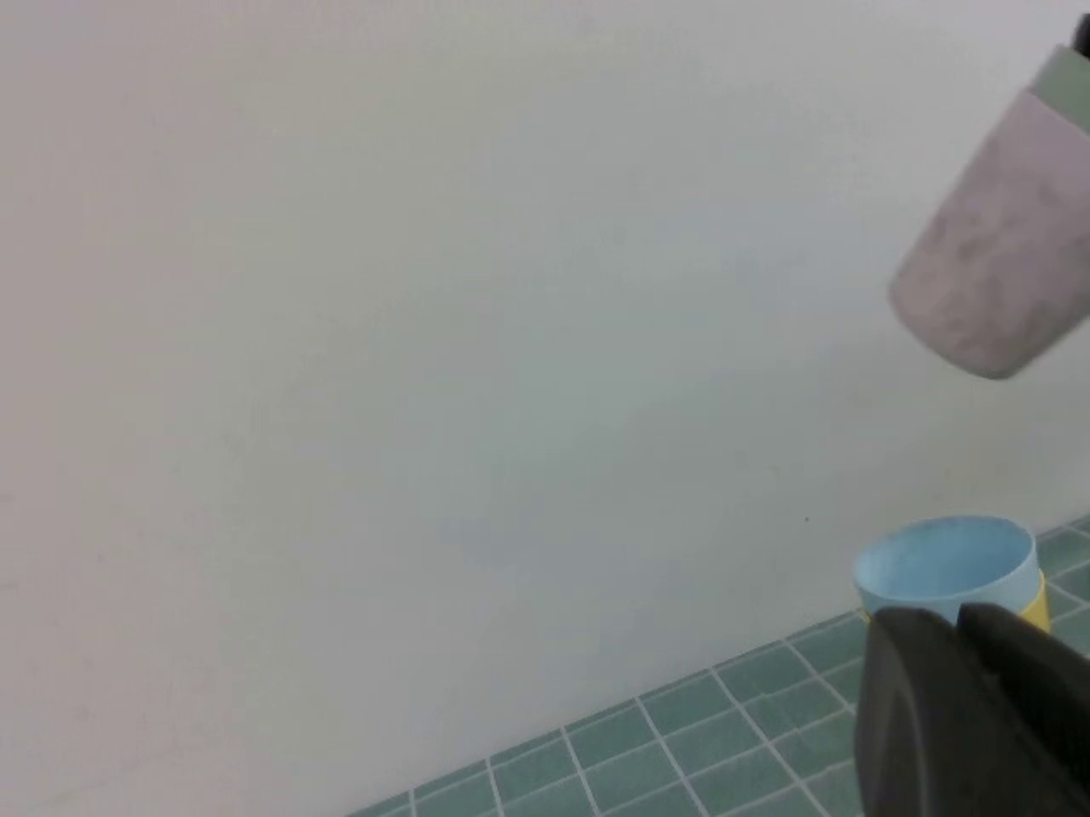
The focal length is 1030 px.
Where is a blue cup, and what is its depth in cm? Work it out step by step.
Position in the image: (944, 564)
Edge pixels: (856, 561), (1041, 575)
Span in the image = sqrt((1041 - 856)**2 + (575 - 561)**2) = 186 px
Actual span ~ 8.3 cm
Distance from the camera = focal length * actual span / span in the image = 1030 * 8.3 / 186 = 46.0 cm
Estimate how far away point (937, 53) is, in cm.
60.0
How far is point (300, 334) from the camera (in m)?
0.572
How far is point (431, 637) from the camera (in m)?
0.630
